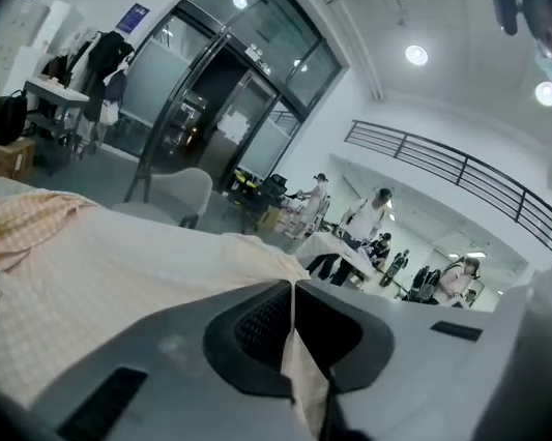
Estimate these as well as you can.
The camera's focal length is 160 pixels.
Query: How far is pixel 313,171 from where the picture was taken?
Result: 13 feet.
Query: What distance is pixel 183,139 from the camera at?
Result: 8 feet.
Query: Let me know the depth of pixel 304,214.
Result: 11 feet.
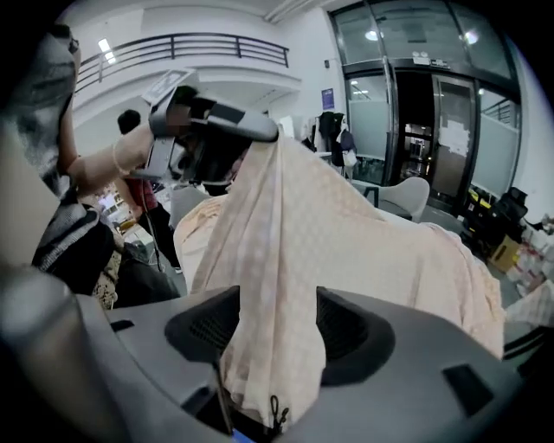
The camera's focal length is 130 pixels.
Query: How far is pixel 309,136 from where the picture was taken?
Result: 8 feet.
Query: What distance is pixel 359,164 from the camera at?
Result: 9 feet.
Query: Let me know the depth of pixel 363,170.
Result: 9 feet.
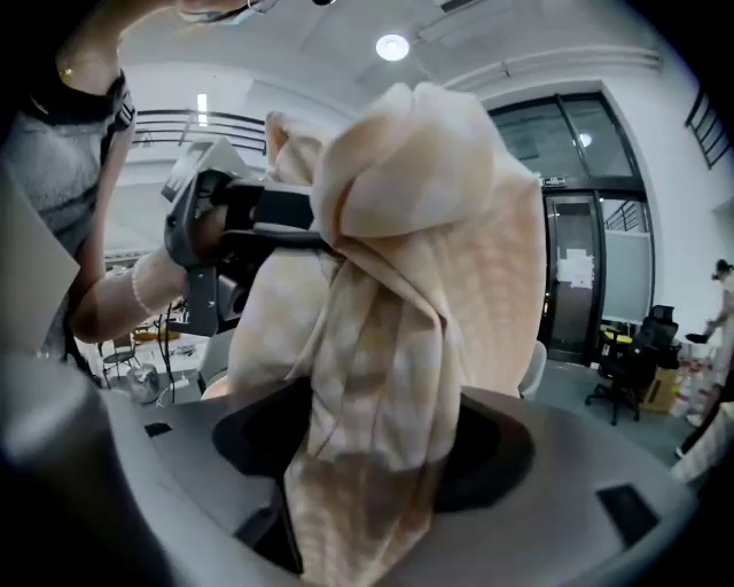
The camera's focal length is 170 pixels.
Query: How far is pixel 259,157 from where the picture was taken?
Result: 6 feet.
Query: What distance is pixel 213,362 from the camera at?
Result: 3 feet.
